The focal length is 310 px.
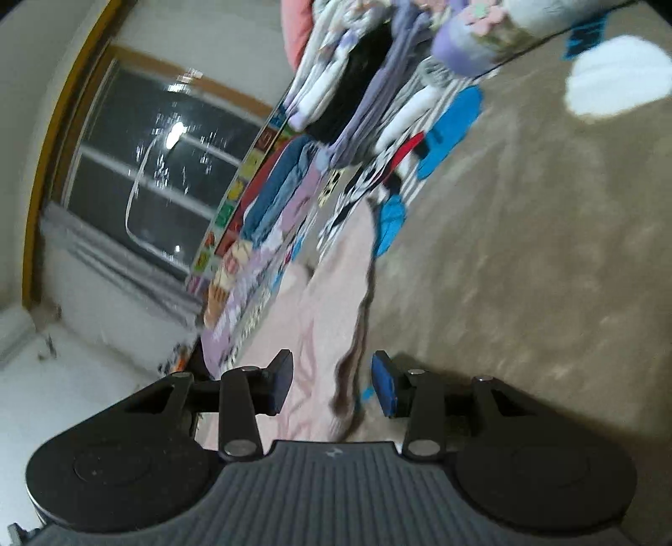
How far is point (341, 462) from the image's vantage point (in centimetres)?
5.6

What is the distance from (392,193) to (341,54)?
0.21m

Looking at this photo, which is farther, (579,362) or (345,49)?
(345,49)

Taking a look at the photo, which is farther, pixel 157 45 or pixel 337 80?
pixel 157 45

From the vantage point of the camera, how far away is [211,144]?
1.70 m

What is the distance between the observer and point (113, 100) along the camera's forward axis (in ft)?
4.93

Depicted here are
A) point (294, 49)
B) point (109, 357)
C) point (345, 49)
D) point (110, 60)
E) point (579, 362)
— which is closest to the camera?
point (579, 362)

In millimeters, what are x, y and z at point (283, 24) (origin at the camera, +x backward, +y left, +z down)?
(-692, 147, -777)

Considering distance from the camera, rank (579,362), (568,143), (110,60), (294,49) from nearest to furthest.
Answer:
(579,362), (568,143), (294,49), (110,60)

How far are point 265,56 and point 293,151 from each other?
814 millimetres

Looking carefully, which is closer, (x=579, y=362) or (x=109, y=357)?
(x=579, y=362)

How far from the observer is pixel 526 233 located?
0.343 feet

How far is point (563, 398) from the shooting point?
63 mm

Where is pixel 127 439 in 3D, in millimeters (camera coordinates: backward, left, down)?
(-51, 45, 34)

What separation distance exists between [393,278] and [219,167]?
1863mm

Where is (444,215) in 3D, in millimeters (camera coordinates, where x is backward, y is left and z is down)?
(-171, -65, -40)

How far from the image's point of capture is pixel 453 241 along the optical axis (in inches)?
5.97

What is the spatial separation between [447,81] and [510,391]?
1.082ft

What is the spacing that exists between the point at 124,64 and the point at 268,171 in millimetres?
1447

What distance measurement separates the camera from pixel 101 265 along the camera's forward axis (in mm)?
1766

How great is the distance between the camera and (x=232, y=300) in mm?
1579

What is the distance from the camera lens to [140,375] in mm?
2223

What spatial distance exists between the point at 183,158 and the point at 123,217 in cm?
63.2
